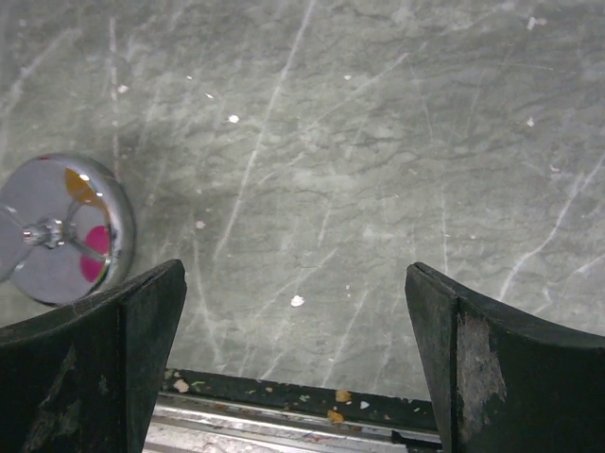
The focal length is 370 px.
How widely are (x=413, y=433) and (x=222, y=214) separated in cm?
24.2

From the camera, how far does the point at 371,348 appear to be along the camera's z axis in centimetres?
29.5

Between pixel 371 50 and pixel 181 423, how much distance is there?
363 mm

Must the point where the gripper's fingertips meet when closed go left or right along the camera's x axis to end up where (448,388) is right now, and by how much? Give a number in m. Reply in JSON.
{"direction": "right", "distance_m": 0.042}

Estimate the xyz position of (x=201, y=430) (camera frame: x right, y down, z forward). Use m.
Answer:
(-0.099, 0.190, 0.338)

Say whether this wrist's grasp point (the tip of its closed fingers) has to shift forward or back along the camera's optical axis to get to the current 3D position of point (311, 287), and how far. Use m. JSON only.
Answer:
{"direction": "forward", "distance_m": 0.153}

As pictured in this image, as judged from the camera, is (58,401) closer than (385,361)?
Yes

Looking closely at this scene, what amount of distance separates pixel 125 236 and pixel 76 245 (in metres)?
0.044

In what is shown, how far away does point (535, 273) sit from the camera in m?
0.263

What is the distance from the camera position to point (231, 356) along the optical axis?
0.325m

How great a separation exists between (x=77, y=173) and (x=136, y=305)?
0.271 meters

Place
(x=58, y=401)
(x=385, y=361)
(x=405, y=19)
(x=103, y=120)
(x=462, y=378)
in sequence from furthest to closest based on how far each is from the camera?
(x=103, y=120) > (x=385, y=361) > (x=405, y=19) > (x=462, y=378) > (x=58, y=401)

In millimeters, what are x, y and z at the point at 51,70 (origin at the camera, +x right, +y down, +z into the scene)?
(-244, -145, 347)

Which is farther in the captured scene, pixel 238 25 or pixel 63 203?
pixel 63 203

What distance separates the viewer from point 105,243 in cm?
32.2

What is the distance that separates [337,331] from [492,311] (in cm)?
22.1

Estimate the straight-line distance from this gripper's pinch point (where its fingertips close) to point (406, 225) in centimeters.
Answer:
15.3

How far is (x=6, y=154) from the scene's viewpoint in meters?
0.367

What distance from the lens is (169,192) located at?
1.072 feet

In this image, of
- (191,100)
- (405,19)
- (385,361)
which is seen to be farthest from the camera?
(191,100)

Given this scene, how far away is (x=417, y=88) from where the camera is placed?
272 millimetres

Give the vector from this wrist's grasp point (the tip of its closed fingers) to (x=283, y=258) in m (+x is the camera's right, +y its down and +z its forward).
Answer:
(-0.019, 0.011, 0.157)

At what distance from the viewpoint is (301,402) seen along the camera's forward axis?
32.6 cm

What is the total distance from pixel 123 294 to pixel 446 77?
256 millimetres

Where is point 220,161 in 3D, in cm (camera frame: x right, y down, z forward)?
(-7.5, -5.2, 31.3)

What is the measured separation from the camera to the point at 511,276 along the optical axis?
0.874 ft

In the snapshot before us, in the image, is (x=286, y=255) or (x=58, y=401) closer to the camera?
(x=58, y=401)
